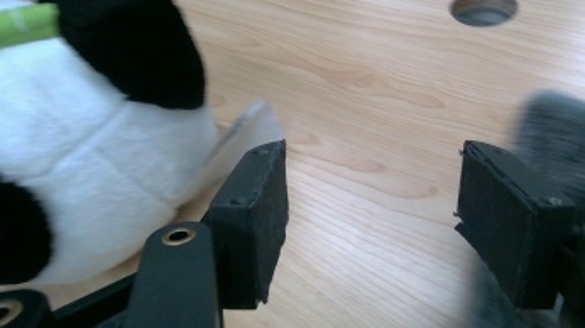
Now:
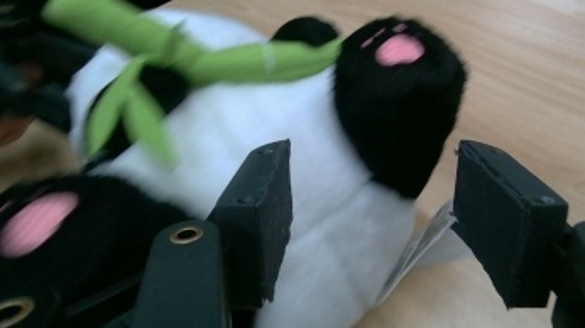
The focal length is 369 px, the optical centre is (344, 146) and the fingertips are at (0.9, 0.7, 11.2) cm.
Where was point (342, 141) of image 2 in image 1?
[94, 75]
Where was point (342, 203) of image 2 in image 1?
[102, 122]
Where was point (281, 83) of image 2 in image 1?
[44, 38]
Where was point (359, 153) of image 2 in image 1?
[111, 81]
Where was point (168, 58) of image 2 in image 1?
out of view
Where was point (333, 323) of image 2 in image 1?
[132, 213]
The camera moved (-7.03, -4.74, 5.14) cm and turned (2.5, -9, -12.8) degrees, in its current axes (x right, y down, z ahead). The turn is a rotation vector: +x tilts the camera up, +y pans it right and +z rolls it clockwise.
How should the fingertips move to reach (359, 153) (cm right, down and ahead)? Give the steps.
Match in image 1: (111, 81)
Lens distortion: small
With the camera's turn undone = (111, 81) rotated by (-2.5, 9, 12.8) degrees = (203, 62)
Parallax in x = 203 - 359 = -156 px
Pixels from centre = 203 - 344 = -141 px
Depth = (focal length * move right - pixels from centre * move ahead) / parallax = (369 * (-7.03) - (-141) * 5.14) / (-156) = (-2594.07 - (-724.74)) / (-156) = -1869.33 / (-156) = 12.0 cm
Right of the camera = (x - centre x) * depth / focal length = (359 - 344) * 12.0 / 369 = 0.5 cm
Down from the camera = (y - centre y) * depth / focal length = (153 - 146) * 12.0 / 369 = 0.2 cm
From the fingertips = (right, down, depth) - fingertips = (0.5, 0.2, 12.0) - (0.9, 0.7, 11.2) = (-0.4, -0.5, 0.8) cm
Between the fingers? maybe
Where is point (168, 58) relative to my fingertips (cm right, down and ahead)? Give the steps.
Match in image 1: out of view, so can't triangulate
Estimated depth ≈ 13.4 cm
Right of the camera = (x - centre x) * depth / focal length = (168 - 344) * 13.4 / 369 = -6.4 cm
Down from the camera = (y - centre y) * depth / focal length = (58 - 146) * 13.4 / 369 = -3.2 cm
From the fingertips = (right, down, depth) - fingertips = (-6.4, -3.2, 13.4) - (0.9, 0.7, 11.2) = (-7.3, -3.9, 2.2) cm
Between the fingers? no
